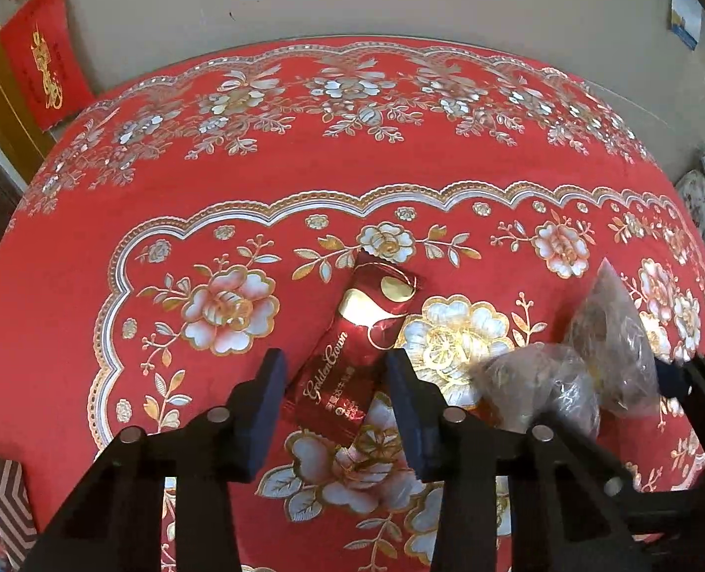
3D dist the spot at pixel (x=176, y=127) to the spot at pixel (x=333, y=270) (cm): 20
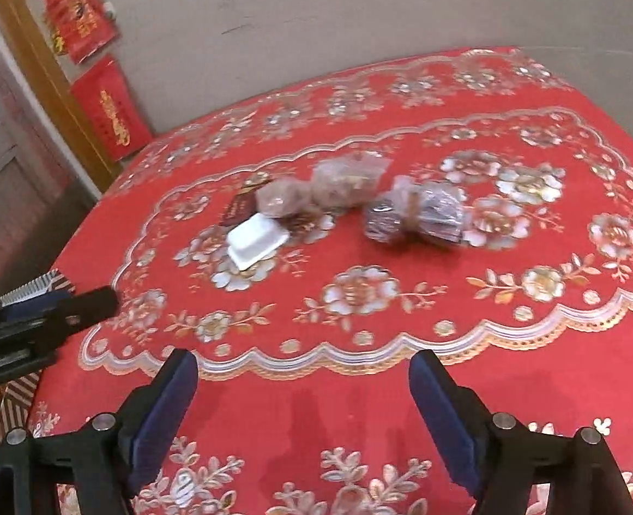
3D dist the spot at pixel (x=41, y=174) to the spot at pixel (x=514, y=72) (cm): 100
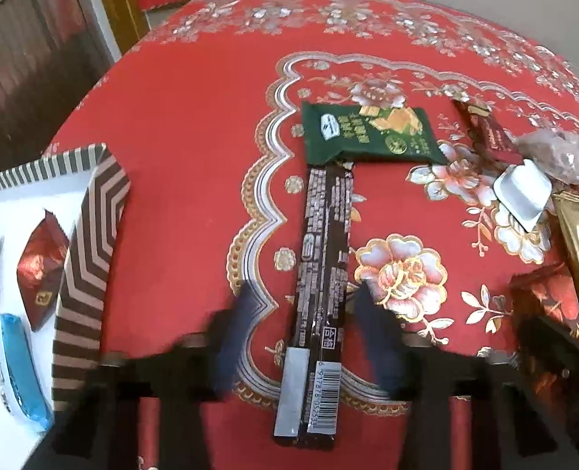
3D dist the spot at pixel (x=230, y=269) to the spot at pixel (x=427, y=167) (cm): 14
